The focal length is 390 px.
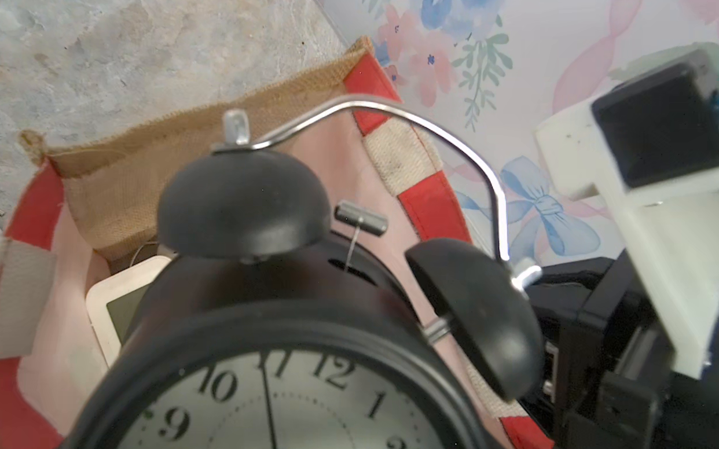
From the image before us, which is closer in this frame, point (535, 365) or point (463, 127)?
point (535, 365)

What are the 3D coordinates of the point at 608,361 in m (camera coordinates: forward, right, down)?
(0.172, 0.093, 0.049)

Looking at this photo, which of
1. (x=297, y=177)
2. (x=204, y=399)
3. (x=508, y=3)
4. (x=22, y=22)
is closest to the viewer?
(x=204, y=399)

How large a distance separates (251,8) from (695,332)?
20.62 inches

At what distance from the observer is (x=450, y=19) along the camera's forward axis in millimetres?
519

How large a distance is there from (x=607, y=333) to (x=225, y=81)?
1.392 ft

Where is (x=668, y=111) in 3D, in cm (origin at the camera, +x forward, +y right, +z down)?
(13.5, 9.1, -3.2)

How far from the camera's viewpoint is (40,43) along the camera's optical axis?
34.3cm

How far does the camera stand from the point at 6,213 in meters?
0.292

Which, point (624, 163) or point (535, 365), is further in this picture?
point (624, 163)

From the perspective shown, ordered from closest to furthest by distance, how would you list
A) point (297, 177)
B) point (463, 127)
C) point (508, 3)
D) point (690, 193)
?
point (297, 177) < point (690, 193) < point (508, 3) < point (463, 127)

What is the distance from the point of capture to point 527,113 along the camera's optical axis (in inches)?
20.38

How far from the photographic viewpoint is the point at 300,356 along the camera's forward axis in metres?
0.072

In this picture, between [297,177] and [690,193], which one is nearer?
[297,177]

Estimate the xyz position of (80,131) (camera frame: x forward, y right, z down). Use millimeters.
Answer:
(343, -278, -87)

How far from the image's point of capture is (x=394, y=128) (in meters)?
0.239

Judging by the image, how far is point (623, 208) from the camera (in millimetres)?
149

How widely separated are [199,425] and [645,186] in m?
0.151

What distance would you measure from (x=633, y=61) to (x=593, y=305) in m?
0.355

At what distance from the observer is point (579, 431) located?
0.169 m

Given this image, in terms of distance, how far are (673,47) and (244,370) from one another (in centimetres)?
48.7

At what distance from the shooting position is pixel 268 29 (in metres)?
0.499

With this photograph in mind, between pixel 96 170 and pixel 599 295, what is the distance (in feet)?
0.731
